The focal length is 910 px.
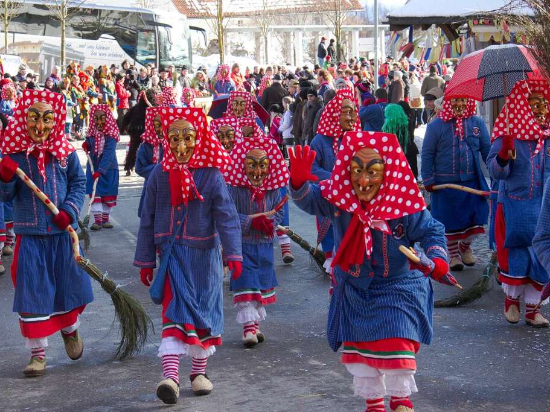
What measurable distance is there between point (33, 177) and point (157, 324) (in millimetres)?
1820

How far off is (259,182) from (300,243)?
1.82 meters

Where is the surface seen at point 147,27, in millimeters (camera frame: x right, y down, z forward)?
(-5706, -7967, 40721)

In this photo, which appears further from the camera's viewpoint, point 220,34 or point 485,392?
point 220,34

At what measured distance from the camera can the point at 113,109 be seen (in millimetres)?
30365

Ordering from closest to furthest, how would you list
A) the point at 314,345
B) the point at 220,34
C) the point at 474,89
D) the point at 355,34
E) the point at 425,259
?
the point at 425,259
the point at 314,345
the point at 474,89
the point at 220,34
the point at 355,34

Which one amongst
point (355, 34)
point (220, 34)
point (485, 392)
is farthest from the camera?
point (355, 34)

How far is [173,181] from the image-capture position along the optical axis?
5607 millimetres

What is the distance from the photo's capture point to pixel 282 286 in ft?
28.9

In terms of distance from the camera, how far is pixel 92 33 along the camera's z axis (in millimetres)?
40695

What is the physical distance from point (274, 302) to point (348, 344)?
8.02 feet

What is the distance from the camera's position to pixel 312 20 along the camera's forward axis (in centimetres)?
7898

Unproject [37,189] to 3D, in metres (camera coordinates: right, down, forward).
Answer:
(-1.60, -0.11, 6.15)

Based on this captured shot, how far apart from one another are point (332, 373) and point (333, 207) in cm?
158

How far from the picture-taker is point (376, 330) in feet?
15.3

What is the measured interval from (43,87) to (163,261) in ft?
80.1

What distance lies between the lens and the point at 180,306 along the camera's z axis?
5510 millimetres

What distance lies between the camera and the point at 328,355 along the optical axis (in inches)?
255

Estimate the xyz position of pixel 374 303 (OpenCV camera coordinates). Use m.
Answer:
(0.51, 0.50, 4.72)

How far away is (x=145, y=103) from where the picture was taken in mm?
13971

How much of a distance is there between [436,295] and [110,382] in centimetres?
342

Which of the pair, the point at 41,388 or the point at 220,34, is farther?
the point at 220,34

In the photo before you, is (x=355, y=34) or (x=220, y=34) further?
(x=355, y=34)
